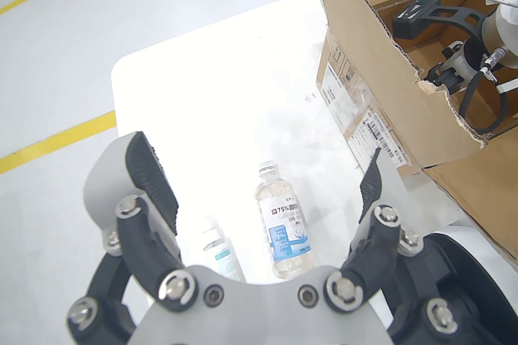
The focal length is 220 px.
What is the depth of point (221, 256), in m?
0.351
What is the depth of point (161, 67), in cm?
51.8
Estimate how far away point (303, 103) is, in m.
0.462
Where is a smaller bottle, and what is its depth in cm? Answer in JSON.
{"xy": [218, 250], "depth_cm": 35.5}
